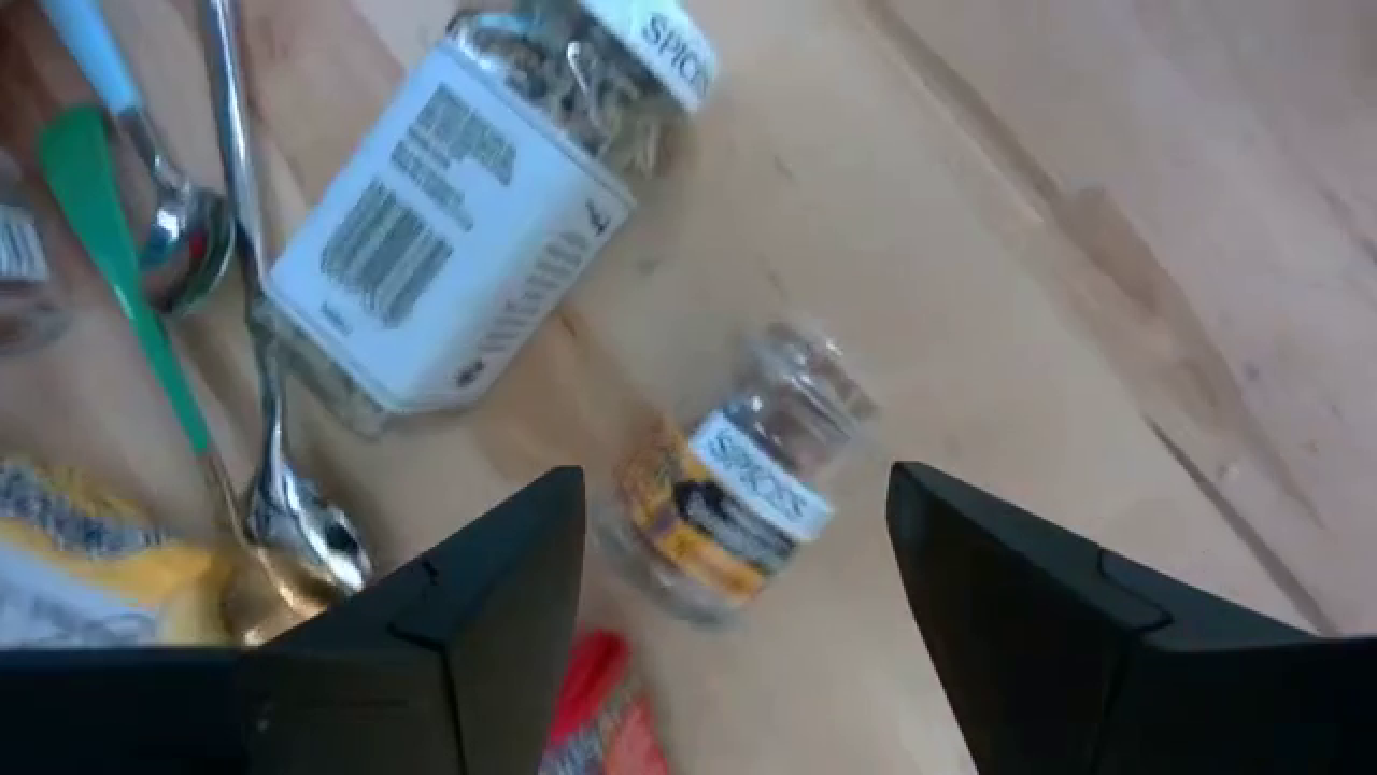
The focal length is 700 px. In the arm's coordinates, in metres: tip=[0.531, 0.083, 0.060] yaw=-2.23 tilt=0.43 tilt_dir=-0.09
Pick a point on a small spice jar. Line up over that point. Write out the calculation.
Small spice jar: at (732, 485)
Where the gripper would land: (770, 484)
Offset right in the picture ≈ -0.006 m
Offset up in the picture ≈ 0.000 m
Picture right, in the arm's axes = (cos(yaw), sin(yaw)) = (cos(-2.23), sin(-2.23)) = (-0.612, -0.790)
Picture up, in the arm's axes = (-sin(yaw), cos(yaw)) = (0.790, -0.612)
Move = offset right × picture right + offset up × picture up = -0.006 × (-0.612, -0.790) + 0.000 × (0.790, -0.612) = (0.004, 0.005) m
New position = tip + move = (0.531, 0.083) + (0.004, 0.005) = (0.535, 0.088) m
Distance to move = √(0.004² + 0.005²) = 0.006 m
Lined up to begin with (within 0.02 m)? 0.006 < 0.02, so yes
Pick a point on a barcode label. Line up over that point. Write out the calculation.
Barcode label: at (498, 196)
Where the gripper would land: (770, 484)
Offset right in the picture ≈ -0.051 m
Offset up in the picture ≈ 0.054 m
Picture right, in the arm's axes = (cos(yaw), sin(yaw)) = (cos(-2.23), sin(-2.23)) = (-0.612, -0.790)
Picture up, in the arm's axes = (-sin(yaw), cos(yaw)) = (0.790, -0.612)
Move = offset right × picture right + offset up × picture up = -0.051 × (-0.612, -0.790) + 0.054 × (0.790, -0.612) = (0.074, 0.007) m
New position = tip + move = (0.531, 0.083) + (0.074, 0.007) = (0.605, 0.090) m
Distance to move = √(0.074² + 0.007²) = 0.074 m
Lined up to begin with (within 0.02 m)? 0.074 ≥ 0.02, so no
